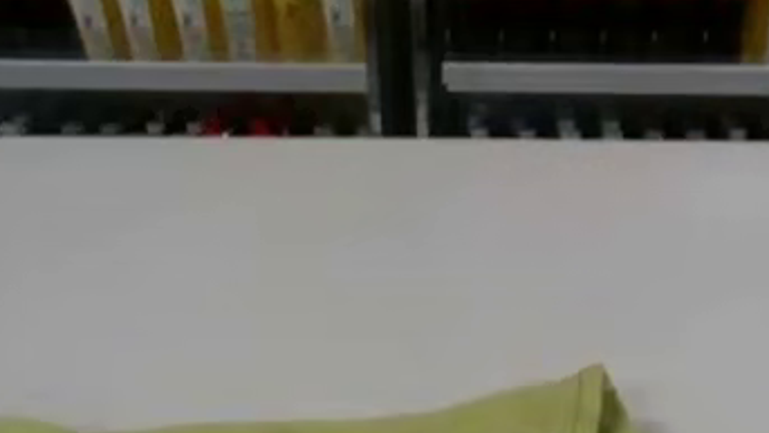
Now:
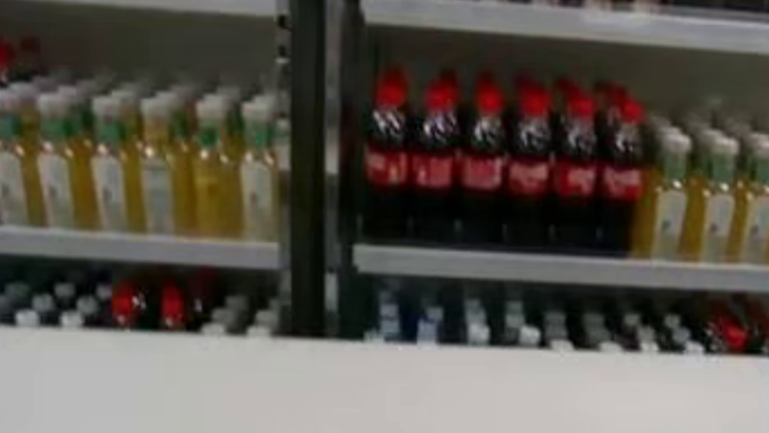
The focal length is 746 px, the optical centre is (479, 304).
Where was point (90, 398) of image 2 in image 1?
[202, 196]
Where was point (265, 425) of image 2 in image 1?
[379, 216]
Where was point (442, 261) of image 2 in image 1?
[536, 75]
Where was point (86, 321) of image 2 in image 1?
hidden
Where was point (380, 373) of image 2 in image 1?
[490, 168]
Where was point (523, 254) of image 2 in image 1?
[623, 64]
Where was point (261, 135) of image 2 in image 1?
out of view
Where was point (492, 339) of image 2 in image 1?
hidden
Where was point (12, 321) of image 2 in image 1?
hidden
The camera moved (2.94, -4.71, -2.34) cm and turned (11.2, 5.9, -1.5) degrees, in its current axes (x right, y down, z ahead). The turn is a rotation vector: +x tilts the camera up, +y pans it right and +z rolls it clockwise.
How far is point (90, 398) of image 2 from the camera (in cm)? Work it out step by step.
Same point in image 1: (202, 196)
Lens distortion: small
Without the rotation = (202, 196) rotated by (-11.2, -5.9, 1.5) degrees = (115, 333)
Parallax in y = 333 - 398 = -65 px
Pixels from centre = 333 - 304 = 29 px
Depth = (focal length × move down - pixels from centre × move ahead) / parallax = (746 × (-4.71) - 29 × (-2.34)) / (-65) = (-3513.66 - (-67.86)) / (-65) = -3445.8 / (-65) = 53.0 cm
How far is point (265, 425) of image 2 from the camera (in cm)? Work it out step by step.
Same point in image 1: (379, 216)
Lens distortion: small
Without the rotation = (379, 216) rotated by (-11.2, -5.9, 1.5) degrees = (300, 359)
Parallax in y = 359 - 425 = -66 px
Pixels from centre = 359 - 304 = 55 px
Depth = (focal length × move down - pixels from centre × move ahead) / parallax = (746 × (-4.71) - 55 × (-2.34)) / (-66) = (-3513.66 - (-128.7)) / (-66) = -3384.96 / (-66) = 51.3 cm
